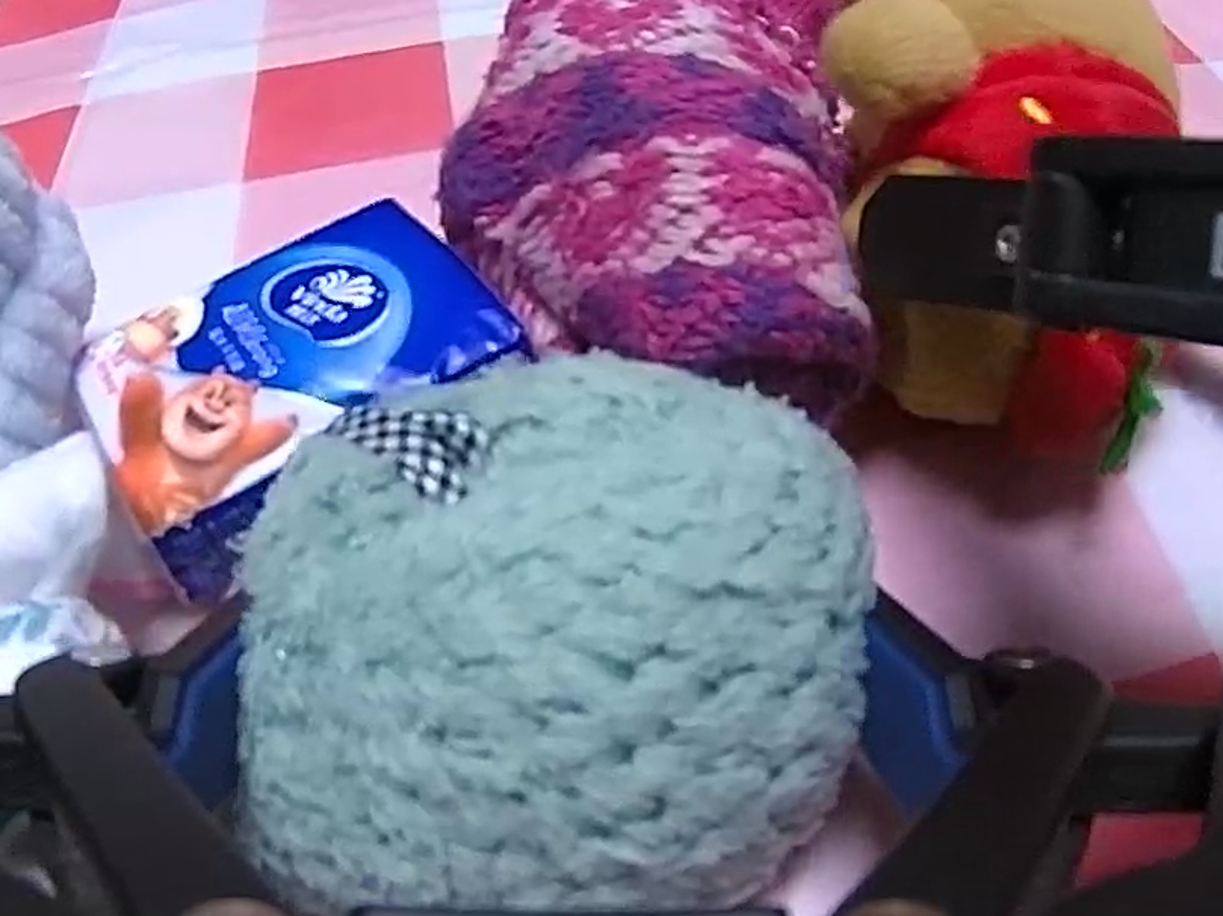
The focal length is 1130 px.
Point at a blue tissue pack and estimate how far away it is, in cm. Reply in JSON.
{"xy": [333, 337], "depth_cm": 18.1}
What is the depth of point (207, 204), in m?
0.25
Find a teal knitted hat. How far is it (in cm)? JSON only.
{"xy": [560, 640], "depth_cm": 10.4}
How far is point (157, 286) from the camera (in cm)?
23.3
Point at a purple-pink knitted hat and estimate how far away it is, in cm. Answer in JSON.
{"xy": [667, 168], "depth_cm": 16.7}
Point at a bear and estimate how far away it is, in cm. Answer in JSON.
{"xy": [996, 35], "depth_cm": 15.8}
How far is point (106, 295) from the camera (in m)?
0.23
